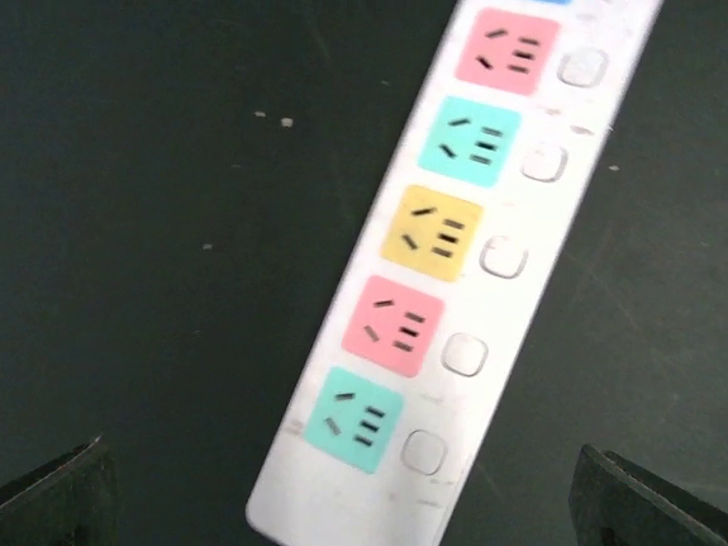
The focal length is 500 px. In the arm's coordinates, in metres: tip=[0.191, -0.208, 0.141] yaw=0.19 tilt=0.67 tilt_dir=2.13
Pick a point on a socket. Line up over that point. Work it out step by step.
Socket: at (394, 323)
Where the gripper would land: (424, 434)
Error right in the picture ≈ -0.011 m
Error up in the picture ≈ 0.045 m
Picture right, in the arm's axes = (cos(yaw), sin(yaw)) = (cos(0.19), sin(0.19)) = (0.982, 0.189)
Picture up, in the arm's axes = (-sin(yaw), cos(yaw)) = (-0.189, 0.982)
Move = error right × picture right + error up × picture up = -0.011 × (0.982, 0.189) + 0.045 × (-0.189, 0.982) = (-0.019, 0.042) m
New position = tip + move = (0.191, -0.208) + (-0.019, 0.042) = (0.172, -0.166) m
Distance to move = √((-0.019)² + 0.042²) = 0.046 m
Lined up before the move (within 0.02 m)? 0.046 ≥ 0.02, so no
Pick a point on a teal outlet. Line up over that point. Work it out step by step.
Teal outlet: at (355, 418)
Where the gripper would land: (424, 434)
Error right in the picture ≈ -0.027 m
Error up in the picture ≈ 0.006 m
Picture right, in the arm's axes = (cos(yaw), sin(yaw)) = (cos(0.19), sin(0.19)) = (0.982, 0.189)
Picture up, in the arm's axes = (-sin(yaw), cos(yaw)) = (-0.189, 0.982)
Move = error right × picture right + error up × picture up = -0.027 × (0.982, 0.189) + 0.006 × (-0.189, 0.982) = (-0.028, 0.001) m
New position = tip + move = (0.191, -0.208) + (-0.028, 0.001) = (0.163, -0.207) m
Distance to move = √((-0.028)² + 0.001²) = 0.028 m
Lined up before the move (within 0.02 m)? 0.028 ≥ 0.02, so no
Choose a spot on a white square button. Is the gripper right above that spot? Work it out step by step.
White square button: at (464, 352)
Where the gripper would land: (424, 434)
Error right in the picture ≈ 0.016 m
Error up in the picture ≈ 0.032 m
Picture right, in the arm's axes = (cos(yaw), sin(yaw)) = (cos(0.19), sin(0.19)) = (0.982, 0.189)
Picture up, in the arm's axes = (-sin(yaw), cos(yaw)) = (-0.189, 0.982)
Move = error right × picture right + error up × picture up = 0.016 × (0.982, 0.189) + 0.032 × (-0.189, 0.982) = (0.010, 0.034) m
New position = tip + move = (0.191, -0.208) + (0.010, 0.034) = (0.201, -0.174) m
Distance to move = √(0.010² + 0.034²) = 0.035 m
Lined up (within 0.02 m)? 0.035 ≥ 0.02, so no
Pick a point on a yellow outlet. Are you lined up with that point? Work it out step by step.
Yellow outlet: at (433, 228)
Where the gripper would land: (424, 434)
Error right in the picture ≈ 0.006 m
Error up in the picture ≈ 0.084 m
Picture right, in the arm's axes = (cos(yaw), sin(yaw)) = (cos(0.19), sin(0.19)) = (0.982, 0.189)
Picture up, in the arm's axes = (-sin(yaw), cos(yaw)) = (-0.189, 0.982)
Move = error right × picture right + error up × picture up = 0.006 × (0.982, 0.189) + 0.084 × (-0.189, 0.982) = (-0.010, 0.084) m
New position = tip + move = (0.191, -0.208) + (-0.010, 0.084) = (0.181, -0.124) m
Distance to move = √((-0.010)² + 0.084²) = 0.085 m
Lined up (within 0.02 m)? 0.085 ≥ 0.02, so no
